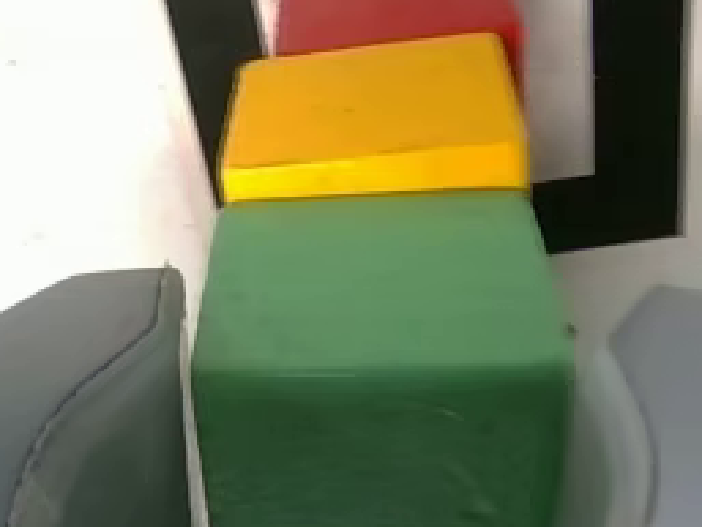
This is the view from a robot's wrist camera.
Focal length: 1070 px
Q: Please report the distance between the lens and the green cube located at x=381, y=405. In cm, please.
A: 10.9 cm
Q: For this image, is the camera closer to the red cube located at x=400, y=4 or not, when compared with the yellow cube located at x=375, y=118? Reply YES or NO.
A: NO
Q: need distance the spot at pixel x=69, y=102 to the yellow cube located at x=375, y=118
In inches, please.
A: 3.8 in
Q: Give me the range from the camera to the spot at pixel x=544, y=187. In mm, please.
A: 237 mm
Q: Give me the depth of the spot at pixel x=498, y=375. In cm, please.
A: 10.8 cm
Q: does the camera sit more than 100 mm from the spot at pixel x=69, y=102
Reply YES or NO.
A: YES
